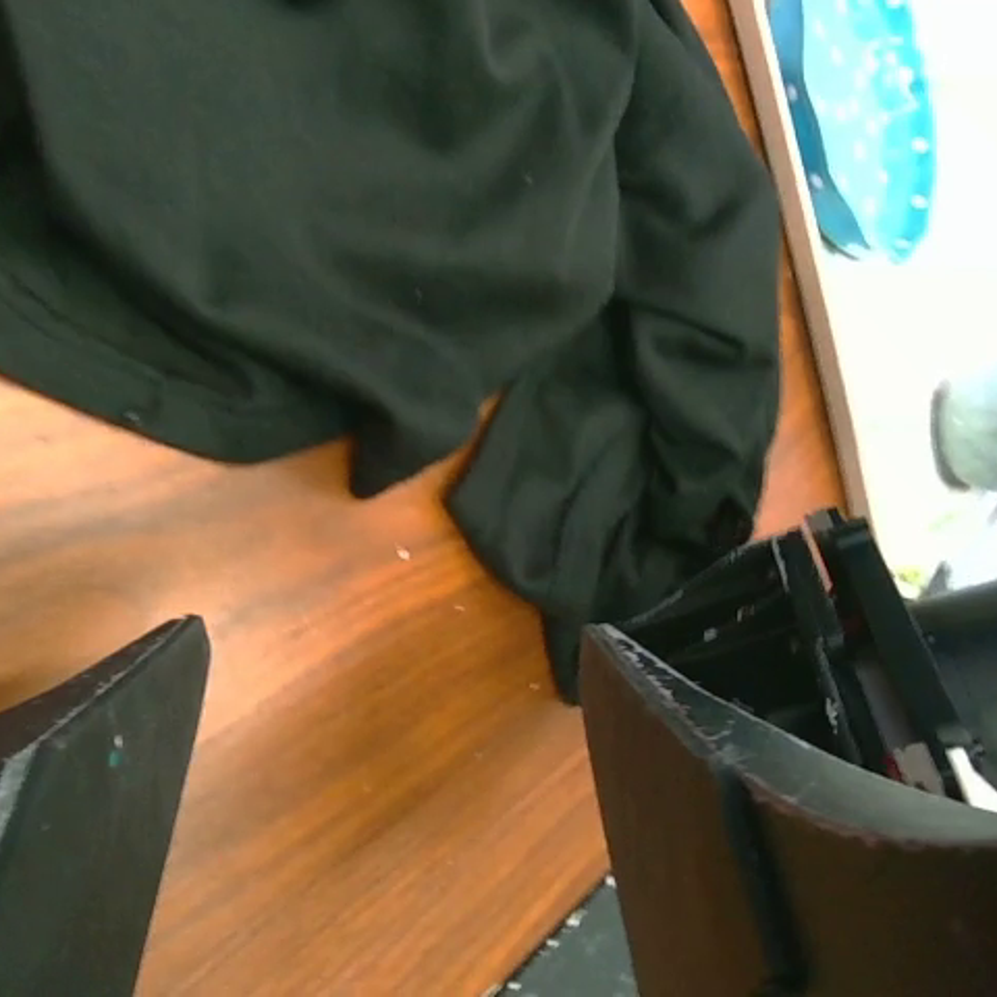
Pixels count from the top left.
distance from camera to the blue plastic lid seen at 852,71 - 47.0 centimeters
